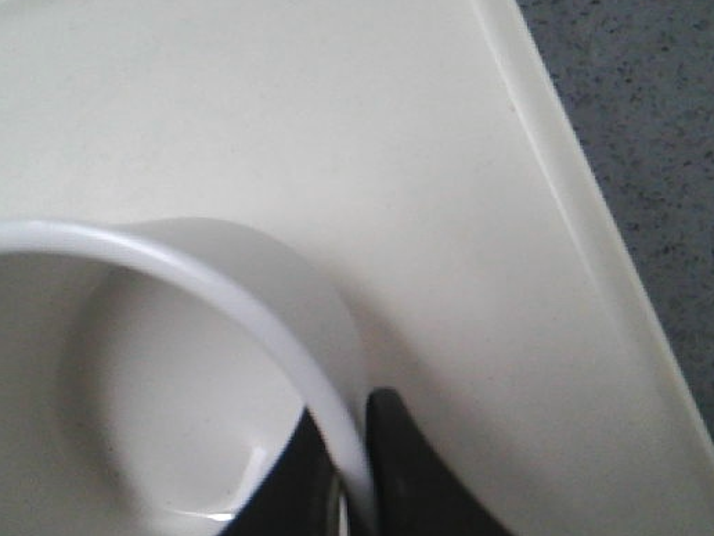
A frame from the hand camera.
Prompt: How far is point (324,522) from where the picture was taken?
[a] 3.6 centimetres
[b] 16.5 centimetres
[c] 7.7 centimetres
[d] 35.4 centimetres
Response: c

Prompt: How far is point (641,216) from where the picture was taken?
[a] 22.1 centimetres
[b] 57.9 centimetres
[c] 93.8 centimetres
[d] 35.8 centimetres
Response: a

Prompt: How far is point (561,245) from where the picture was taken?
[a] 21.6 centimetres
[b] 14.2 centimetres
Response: a

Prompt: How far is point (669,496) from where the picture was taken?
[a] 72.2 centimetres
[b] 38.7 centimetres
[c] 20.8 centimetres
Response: c

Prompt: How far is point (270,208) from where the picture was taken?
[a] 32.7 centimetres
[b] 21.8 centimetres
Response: b

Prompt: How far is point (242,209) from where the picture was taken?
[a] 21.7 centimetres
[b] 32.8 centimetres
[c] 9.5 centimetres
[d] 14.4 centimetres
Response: a

